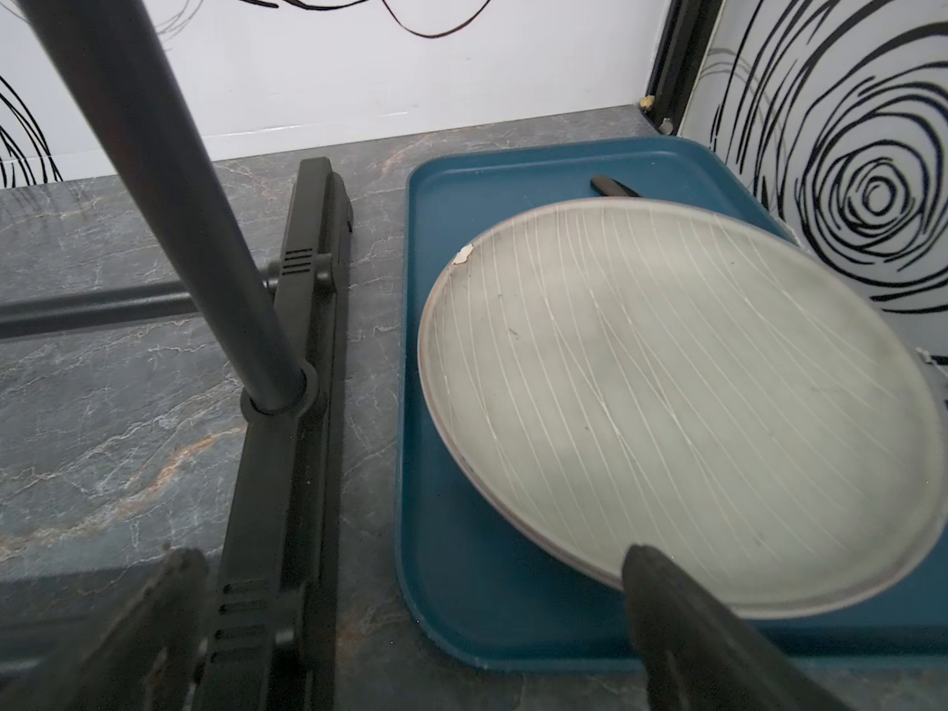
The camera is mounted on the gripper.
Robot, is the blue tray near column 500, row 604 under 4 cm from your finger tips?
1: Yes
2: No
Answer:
2
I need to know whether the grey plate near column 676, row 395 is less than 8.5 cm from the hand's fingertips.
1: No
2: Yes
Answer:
1
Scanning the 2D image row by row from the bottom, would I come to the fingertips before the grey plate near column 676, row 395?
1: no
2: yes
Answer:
2
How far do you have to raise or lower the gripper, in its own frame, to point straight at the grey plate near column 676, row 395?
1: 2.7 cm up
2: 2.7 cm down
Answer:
2
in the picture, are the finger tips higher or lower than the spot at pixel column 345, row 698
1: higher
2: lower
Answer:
1
